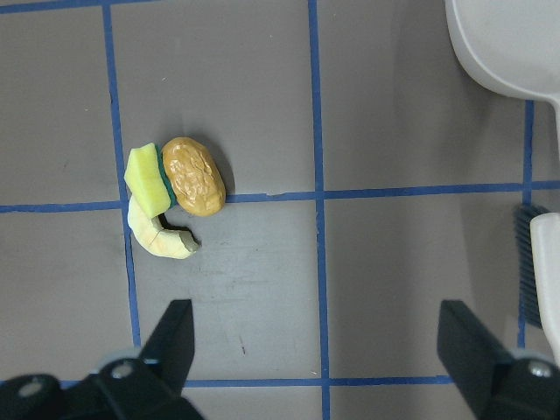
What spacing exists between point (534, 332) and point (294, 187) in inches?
12.99

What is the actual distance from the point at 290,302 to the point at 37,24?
436 mm

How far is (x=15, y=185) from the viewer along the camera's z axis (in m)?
0.490

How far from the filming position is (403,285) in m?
0.482

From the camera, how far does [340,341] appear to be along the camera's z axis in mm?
489

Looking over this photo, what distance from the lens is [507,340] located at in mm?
478

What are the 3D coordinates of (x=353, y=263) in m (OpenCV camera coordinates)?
(0.083, 0.065, 0.481)

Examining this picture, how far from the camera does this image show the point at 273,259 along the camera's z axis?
484mm

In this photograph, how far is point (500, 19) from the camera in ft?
1.428

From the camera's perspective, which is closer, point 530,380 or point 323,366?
point 530,380

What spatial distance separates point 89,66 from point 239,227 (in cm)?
25.1

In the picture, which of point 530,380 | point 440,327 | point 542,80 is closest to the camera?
point 530,380

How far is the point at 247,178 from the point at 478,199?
0.890 feet

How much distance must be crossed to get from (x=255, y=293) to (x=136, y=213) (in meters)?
0.167

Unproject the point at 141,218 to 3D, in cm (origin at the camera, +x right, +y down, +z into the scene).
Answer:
(-15.6, 1.0, 44.2)

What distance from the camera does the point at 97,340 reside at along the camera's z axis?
504 millimetres

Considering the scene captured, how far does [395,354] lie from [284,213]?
21.7cm

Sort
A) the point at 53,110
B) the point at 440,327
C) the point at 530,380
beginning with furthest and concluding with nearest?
the point at 53,110, the point at 440,327, the point at 530,380

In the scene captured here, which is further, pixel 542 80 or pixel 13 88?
pixel 13 88

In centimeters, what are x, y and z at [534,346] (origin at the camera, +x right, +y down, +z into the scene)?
(29.6, 16.3, 47.7)

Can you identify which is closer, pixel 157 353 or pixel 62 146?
pixel 157 353

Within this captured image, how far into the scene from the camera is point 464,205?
1.559 feet

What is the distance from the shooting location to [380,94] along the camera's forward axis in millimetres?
453
